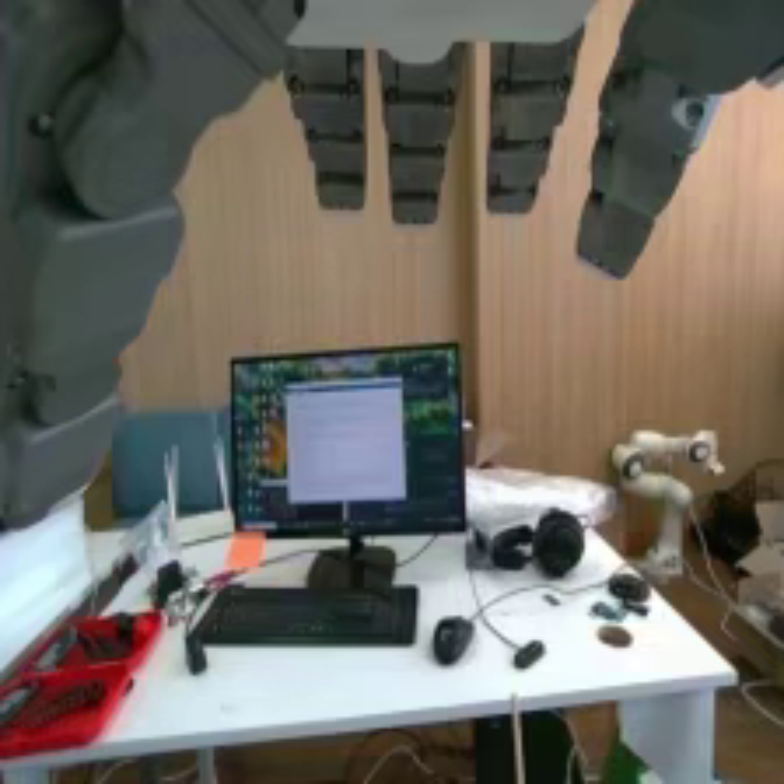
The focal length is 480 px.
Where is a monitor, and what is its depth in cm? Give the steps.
Location: (369, 442)
Opposite edges: (232, 455), (459, 447)
Size in the image = √((459 - 232)² + (455 - 447)²) = 227 px
Physical size ≈ 53.9 cm
Depth = focal length × physical size / size in the image = 480 × 53.9 / 227 = 114.0 cm
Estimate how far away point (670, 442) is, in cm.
261.0
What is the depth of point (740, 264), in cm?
283.7
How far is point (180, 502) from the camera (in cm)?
250.9
